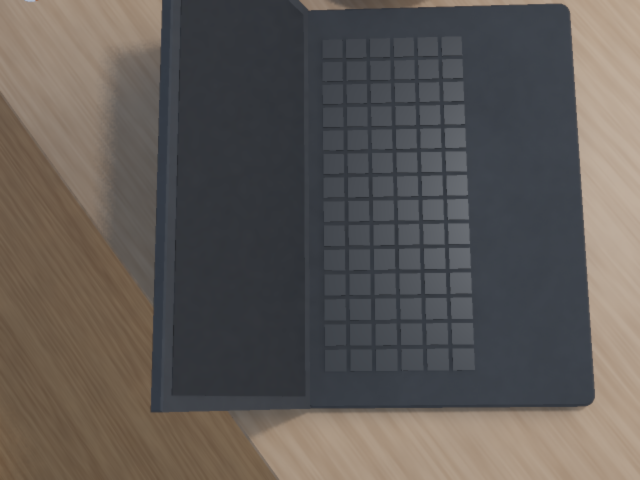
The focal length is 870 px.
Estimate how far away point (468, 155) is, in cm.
67.2
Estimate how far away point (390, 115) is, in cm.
68.0
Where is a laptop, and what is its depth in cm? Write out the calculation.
Pixel: (368, 209)
Edges: (372, 8), (372, 407)
Size in the image = 407 − 8 = 399 px
Physical size ≈ 31.6 cm
Depth = focal length × physical size ÷ size in the image = 870 × 31.6 ÷ 399 = 68.9 cm
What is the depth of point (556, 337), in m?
0.643
